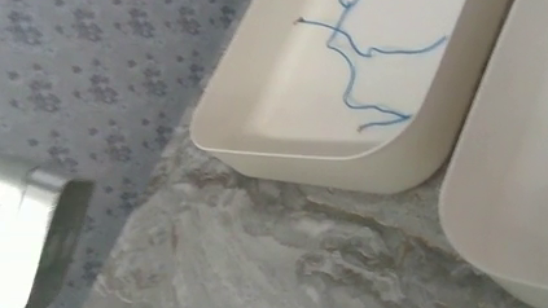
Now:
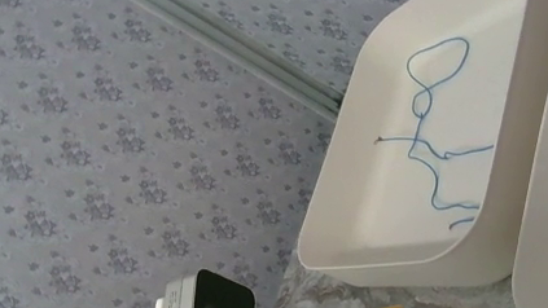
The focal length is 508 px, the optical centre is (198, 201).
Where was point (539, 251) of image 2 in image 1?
[470, 166]
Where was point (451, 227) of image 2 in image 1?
[361, 128]
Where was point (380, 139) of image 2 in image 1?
[301, 19]
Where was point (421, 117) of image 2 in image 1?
[347, 6]
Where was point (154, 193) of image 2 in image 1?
[26, 31]
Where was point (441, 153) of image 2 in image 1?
[362, 49]
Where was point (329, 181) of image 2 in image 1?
[237, 57]
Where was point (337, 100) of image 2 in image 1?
out of view
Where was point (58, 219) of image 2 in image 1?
out of view
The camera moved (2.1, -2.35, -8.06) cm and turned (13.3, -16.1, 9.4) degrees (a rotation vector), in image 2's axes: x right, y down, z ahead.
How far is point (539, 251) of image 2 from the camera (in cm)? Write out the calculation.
Same point in image 1: (470, 166)
Lens distortion: small
With the camera's turn undone = (470, 166) rotated by (-13.3, 16.1, -9.4) degrees = (691, 222)
Parallax in x = 691 - 539 = 152 px
Pixels from centre = 691 - 198 = 493 px
Depth = (focal length * move right - pixels from centre * move ahead) / parallax = (508 * 2.1 - 493 * (-8.06)) / 152 = (1066.8 - (-3973.58)) / 152 = 5040.38 / 152 = 33.2 cm
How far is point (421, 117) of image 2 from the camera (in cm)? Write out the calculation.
Same point in image 1: (347, 6)
Lens distortion: small
With the camera's turn undone = (347, 6) rotated by (-13.3, 16.1, -9.4) degrees = (475, 83)
Parallax in x = 475 - 421 = 54 px
Pixels from centre = 475 - 198 = 277 px
Depth = (focal length * move right - pixels from centre * move ahead) / parallax = (508 * 2.1 - 277 * (-8.06)) / 54 = (1066.8 - (-2232.62)) / 54 = 3299.42 / 54 = 61.1 cm
